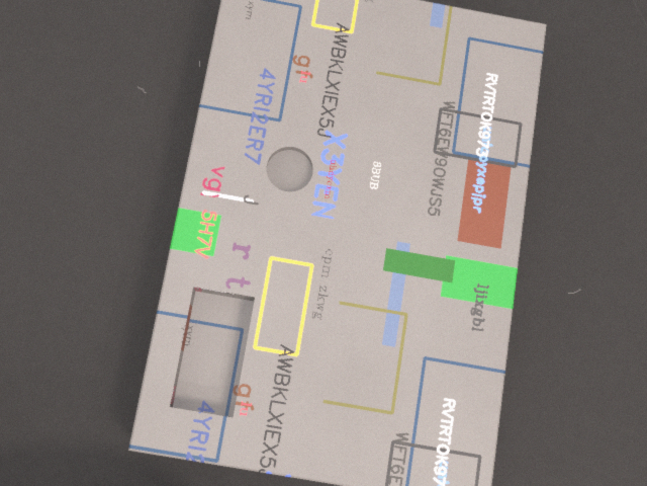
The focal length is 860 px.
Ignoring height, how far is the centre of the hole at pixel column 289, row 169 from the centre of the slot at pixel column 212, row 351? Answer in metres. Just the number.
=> 0.059
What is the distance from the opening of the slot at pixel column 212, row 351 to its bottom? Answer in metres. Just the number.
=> 0.009
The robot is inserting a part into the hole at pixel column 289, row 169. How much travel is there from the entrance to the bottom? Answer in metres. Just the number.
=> 0.003
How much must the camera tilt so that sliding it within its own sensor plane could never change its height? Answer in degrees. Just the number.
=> 12
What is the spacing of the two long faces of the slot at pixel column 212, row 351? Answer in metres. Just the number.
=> 0.018
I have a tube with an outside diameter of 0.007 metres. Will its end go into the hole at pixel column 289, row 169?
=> yes
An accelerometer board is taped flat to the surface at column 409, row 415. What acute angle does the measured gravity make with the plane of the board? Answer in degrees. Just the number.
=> 90
